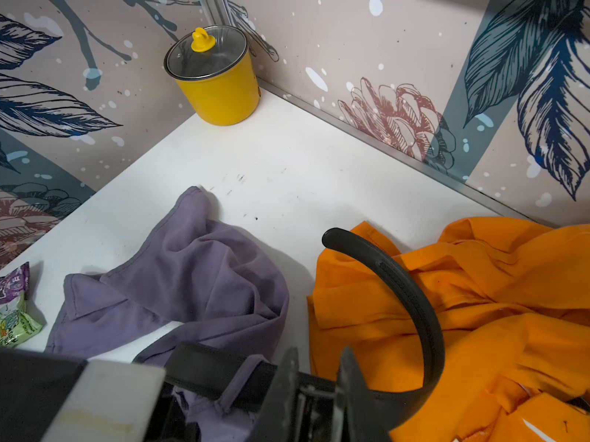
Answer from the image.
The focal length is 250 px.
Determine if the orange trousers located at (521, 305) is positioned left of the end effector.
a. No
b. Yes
a
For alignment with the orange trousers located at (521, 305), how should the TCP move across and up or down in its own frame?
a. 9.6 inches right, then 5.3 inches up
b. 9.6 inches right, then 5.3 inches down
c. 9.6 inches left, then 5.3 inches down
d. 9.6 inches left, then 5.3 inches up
b
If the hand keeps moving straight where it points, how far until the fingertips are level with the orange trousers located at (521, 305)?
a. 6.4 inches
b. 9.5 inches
a
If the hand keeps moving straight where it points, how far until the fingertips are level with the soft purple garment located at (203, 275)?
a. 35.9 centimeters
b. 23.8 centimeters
b
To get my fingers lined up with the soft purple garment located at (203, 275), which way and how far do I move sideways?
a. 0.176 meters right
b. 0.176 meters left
b
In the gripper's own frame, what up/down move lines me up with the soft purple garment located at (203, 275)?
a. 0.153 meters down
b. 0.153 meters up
a
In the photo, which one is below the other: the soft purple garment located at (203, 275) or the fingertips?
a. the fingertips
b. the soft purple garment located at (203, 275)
a
